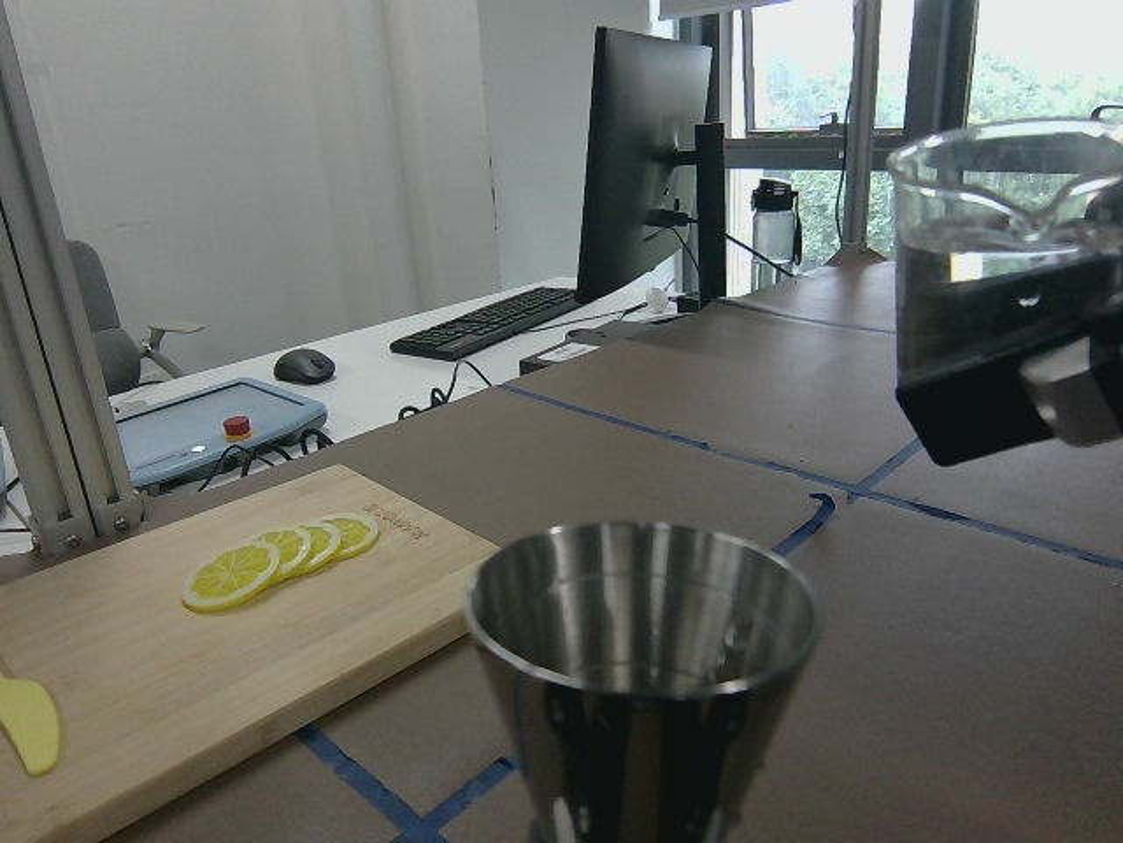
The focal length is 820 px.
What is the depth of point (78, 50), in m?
2.148
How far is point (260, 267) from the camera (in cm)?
264.7
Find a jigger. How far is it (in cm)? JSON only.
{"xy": [644, 648], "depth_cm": 13.3}
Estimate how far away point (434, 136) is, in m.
2.473
